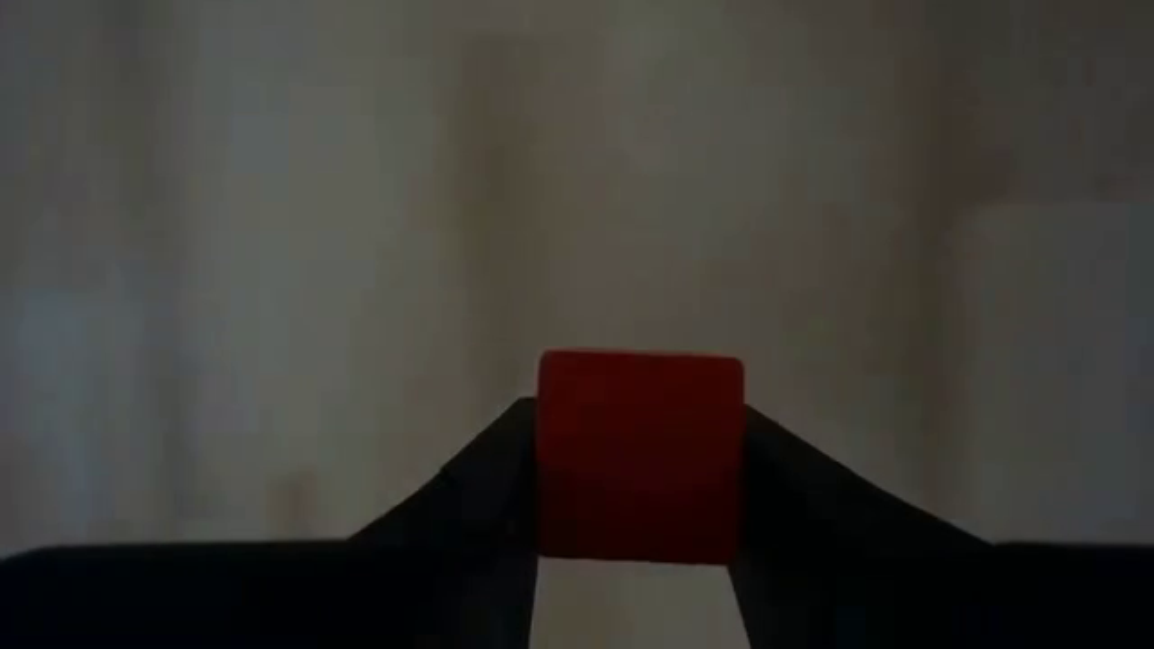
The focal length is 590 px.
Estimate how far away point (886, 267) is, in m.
0.156
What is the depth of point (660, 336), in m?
0.172
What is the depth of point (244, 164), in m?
0.200
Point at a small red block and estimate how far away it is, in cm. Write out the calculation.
Location: (639, 411)
Edges: (634, 559), (643, 354)
Span in the image = √((643 - 634)² + (559 - 354)²) = 205 px
Actual span ≈ 2.9 cm
Distance from the camera = focal length · actual span / span in the image = 590 · 2.9 / 205 = 8.3 cm
